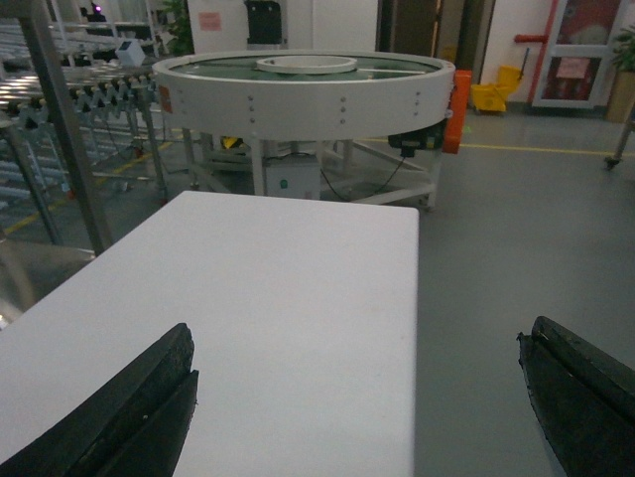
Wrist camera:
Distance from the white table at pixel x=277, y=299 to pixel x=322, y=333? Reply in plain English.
Estimated: 0.091 m.
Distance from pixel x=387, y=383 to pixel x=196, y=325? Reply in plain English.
Estimated: 0.238 m.
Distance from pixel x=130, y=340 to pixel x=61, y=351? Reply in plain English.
Estimated: 0.073 m.
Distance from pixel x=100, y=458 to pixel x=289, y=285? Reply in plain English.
Estimated: 0.492 m.
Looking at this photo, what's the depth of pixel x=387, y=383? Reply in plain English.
Looks like 0.400 m.
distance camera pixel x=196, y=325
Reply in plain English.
Around 0.486 m.
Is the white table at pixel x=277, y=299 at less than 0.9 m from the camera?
Yes.
